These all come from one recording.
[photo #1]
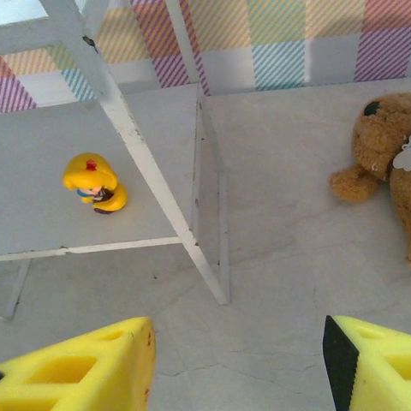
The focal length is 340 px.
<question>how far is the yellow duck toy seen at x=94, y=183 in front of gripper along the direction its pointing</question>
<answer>About 172 mm.</answer>
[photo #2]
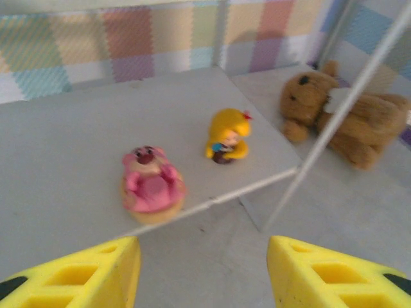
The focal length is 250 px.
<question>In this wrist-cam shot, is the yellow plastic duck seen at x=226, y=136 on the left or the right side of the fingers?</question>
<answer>Right.</answer>
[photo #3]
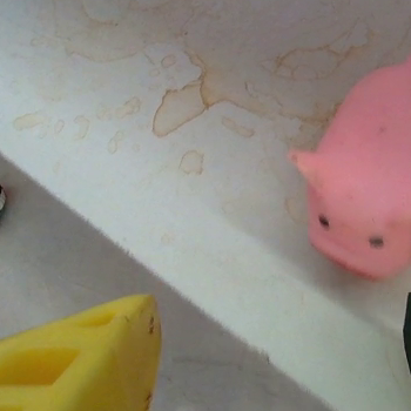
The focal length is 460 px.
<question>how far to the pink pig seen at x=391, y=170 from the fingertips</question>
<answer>About 37 mm.</answer>
